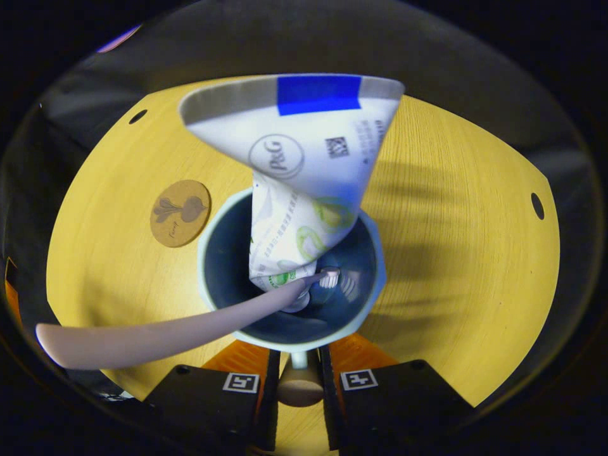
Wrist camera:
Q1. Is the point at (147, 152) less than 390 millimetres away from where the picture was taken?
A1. yes

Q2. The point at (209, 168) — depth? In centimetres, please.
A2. ~20.5 centimetres

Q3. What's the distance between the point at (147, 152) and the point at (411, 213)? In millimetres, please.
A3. ~372 millimetres

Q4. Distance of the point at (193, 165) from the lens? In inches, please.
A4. ~8.2 inches

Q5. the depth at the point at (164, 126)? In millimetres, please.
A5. ~246 millimetres

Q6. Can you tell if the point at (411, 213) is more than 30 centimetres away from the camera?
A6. no

